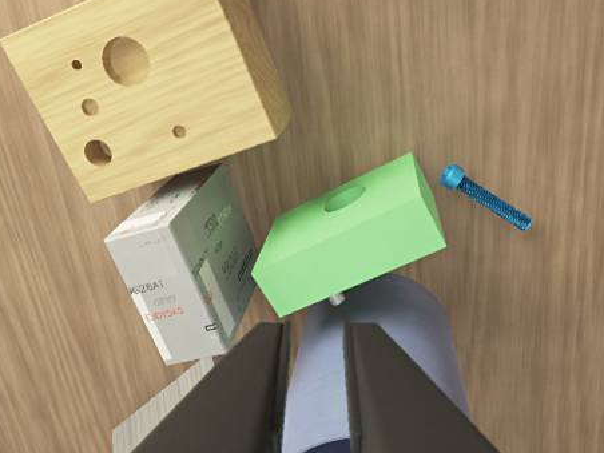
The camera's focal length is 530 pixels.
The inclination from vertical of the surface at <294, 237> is 0 degrees.
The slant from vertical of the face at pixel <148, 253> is 90 degrees.
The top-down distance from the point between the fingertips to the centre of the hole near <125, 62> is 10 cm.
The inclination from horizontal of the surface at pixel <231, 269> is 90 degrees.
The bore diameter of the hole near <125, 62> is 2 cm.
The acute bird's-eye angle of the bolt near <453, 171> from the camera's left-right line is 31 degrees.
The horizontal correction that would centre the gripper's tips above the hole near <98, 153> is 11 cm.
